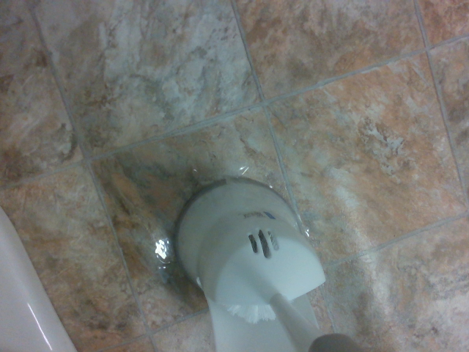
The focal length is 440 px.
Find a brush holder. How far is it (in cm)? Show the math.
Pixel: (246, 246)
Opposite edges: (204, 293), (312, 249)
Span in the image = sqrt((312 - 204)^2 + (293 - 249)^2) = 117 px
Physical span: about 9.1 cm
Distance = focal length * physical span / span in the image = 440 * 9.1 / 117 = 34.2 cm
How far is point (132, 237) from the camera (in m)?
0.49
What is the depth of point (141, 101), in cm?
47.4
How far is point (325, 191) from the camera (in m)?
0.51
